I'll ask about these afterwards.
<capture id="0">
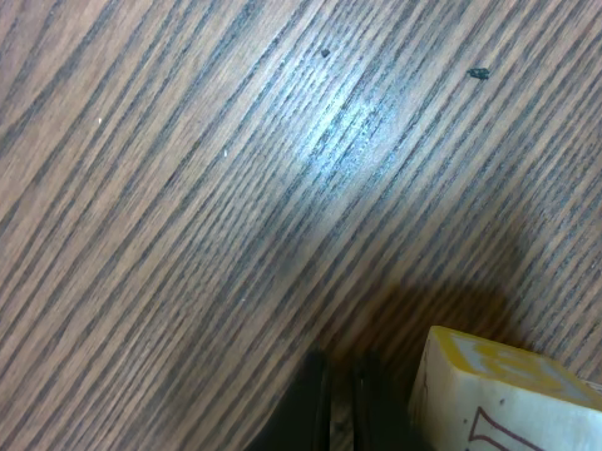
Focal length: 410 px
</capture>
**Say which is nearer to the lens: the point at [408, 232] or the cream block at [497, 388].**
The cream block at [497, 388] is in front.

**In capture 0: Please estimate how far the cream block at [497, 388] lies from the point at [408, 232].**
It comes to 4.0 centimeters.

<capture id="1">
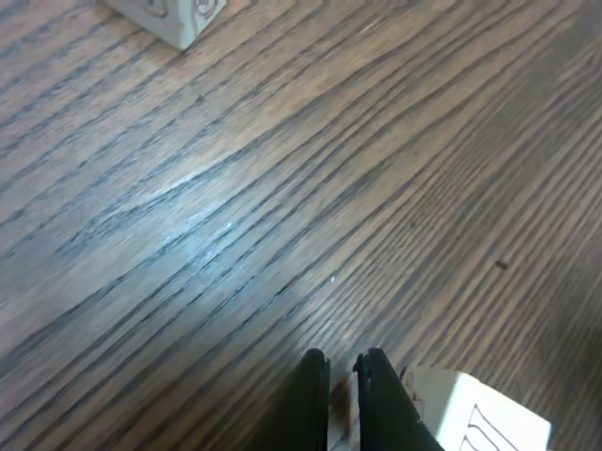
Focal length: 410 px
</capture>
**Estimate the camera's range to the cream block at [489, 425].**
Around 8.9 centimeters.

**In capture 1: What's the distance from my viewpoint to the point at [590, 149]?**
Roughly 16.4 centimeters from the viewpoint.

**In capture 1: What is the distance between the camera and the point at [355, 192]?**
Depth: 13.2 centimeters.

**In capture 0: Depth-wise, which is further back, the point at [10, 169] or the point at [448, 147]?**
The point at [10, 169] sits farther back.

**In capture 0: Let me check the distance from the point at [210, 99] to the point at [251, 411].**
Roughly 7.8 centimeters.

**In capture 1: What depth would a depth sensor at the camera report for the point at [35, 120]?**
11.6 centimeters or so.

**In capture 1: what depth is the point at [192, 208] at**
The depth is 11.9 centimeters.

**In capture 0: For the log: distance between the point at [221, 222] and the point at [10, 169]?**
Straight line: 5.9 centimeters.

